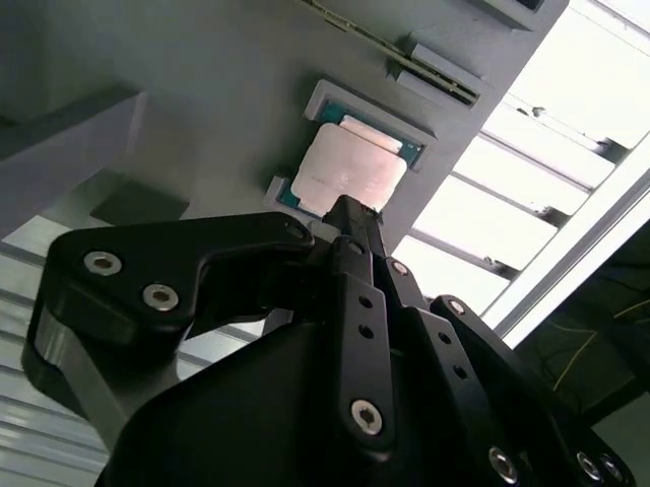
How much farther from the viewer is the spot at 532,283 than the spot at 149,395? Reply in plain English.
It's 16.7 cm farther away.
Determine whether the spot at 500,236 is located at a distance greater than 37 cm from the camera.
no
What is the direct line distance between the spot at 444,71 and the spot at 542,401? Reply in plain English.
I'd say 11.4 cm.
Nearer to camera: the spot at 542,401, or the spot at 502,41? Reply in plain English.
It looks like the spot at 542,401 is nearer.
Not the pixel distance, the real one: how far is the spot at 500,236 from the spot at 75,92? Reply in plain English.
It's about 22.3 cm.
